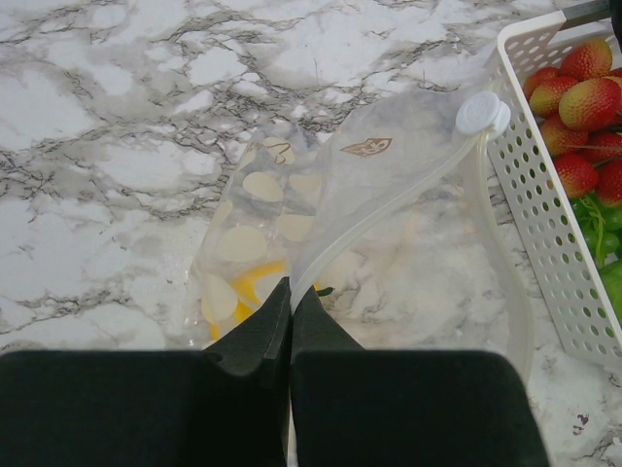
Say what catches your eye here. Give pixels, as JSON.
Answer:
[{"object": "clear crinkly plastic zip-top bag", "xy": [389, 223]}]

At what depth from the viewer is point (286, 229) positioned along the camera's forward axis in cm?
35.2

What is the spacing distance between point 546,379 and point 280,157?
32.1 cm

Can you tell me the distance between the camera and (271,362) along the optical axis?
0.071 meters

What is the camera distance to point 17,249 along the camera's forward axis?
34.9 centimetres

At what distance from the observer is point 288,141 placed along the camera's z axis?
0.373 meters

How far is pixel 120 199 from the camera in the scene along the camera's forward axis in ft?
1.178

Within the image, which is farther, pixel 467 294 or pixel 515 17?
pixel 515 17

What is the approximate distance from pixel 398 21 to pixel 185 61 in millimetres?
226

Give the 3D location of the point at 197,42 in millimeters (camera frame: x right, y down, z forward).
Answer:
(-120, -201, 388)

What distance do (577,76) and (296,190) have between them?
26.0 centimetres

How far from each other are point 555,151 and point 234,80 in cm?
30.2

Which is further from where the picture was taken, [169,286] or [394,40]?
[394,40]

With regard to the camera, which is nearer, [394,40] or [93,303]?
[93,303]

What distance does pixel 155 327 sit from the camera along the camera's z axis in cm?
34.1

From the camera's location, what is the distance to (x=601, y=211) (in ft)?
1.049

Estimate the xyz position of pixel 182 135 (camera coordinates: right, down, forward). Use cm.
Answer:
(-12.9, -10.0, 37.1)

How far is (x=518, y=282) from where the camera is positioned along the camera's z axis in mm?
355
